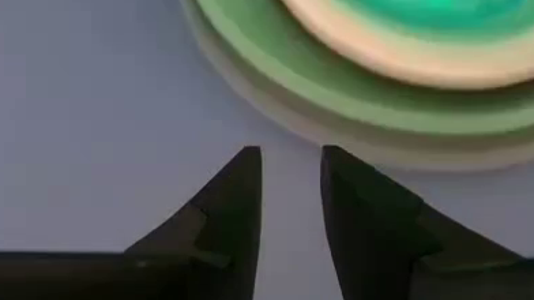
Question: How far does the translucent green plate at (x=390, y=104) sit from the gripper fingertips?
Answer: Roughly 0.095m.

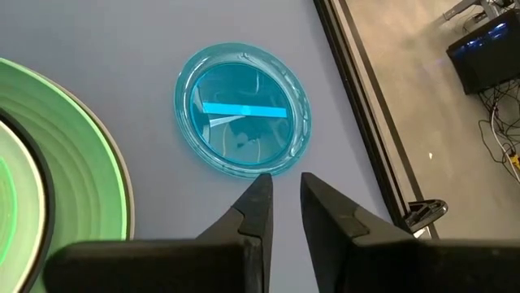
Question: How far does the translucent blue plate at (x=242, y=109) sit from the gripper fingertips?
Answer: Roughly 0.205m.

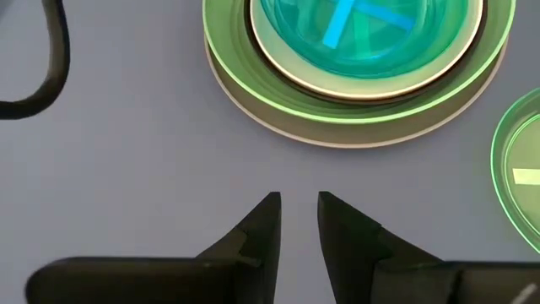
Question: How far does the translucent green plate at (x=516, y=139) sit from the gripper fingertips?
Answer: Roughly 0.207m.

